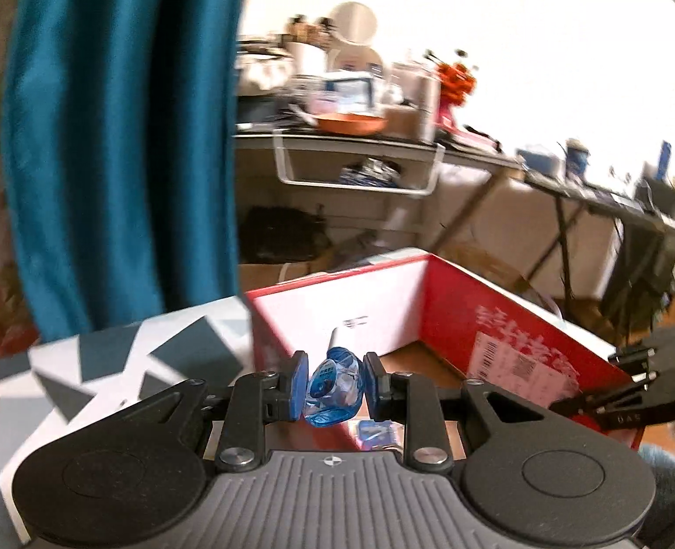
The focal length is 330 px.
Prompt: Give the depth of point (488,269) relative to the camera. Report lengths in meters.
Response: 1.188 m.

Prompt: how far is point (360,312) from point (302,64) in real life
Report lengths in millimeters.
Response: 846 mm.

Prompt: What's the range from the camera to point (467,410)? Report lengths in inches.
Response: 3.2 in.

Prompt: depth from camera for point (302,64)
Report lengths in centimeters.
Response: 84.2 cm.

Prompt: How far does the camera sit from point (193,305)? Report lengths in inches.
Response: 20.2 in.

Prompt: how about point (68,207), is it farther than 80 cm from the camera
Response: No.

